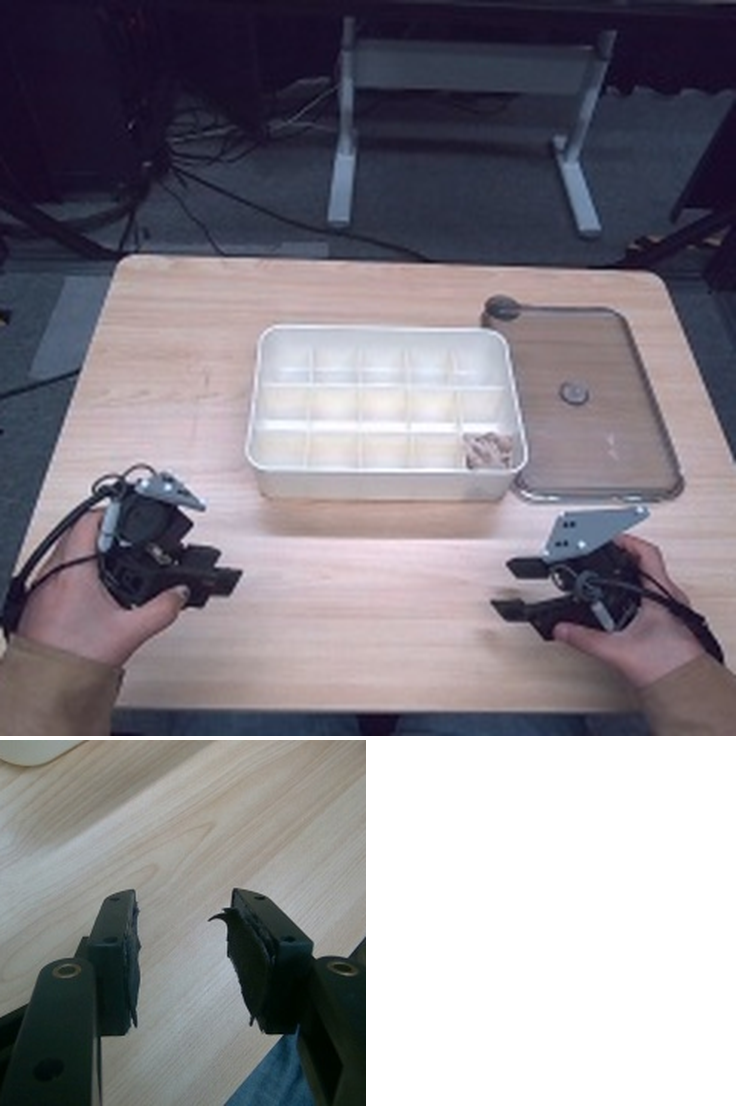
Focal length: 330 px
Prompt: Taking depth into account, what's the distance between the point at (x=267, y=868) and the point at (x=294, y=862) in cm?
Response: 2.2 cm.

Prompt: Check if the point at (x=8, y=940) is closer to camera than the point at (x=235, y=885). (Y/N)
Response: Y.

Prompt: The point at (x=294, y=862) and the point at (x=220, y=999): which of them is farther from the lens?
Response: The point at (x=294, y=862).

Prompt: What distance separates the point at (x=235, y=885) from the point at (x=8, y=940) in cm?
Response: 13.5 cm.

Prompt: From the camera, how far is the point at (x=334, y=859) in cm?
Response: 24.0 cm.

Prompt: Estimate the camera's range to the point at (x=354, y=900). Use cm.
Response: 23.8 cm.

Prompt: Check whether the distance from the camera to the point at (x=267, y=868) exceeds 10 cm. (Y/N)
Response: Y.

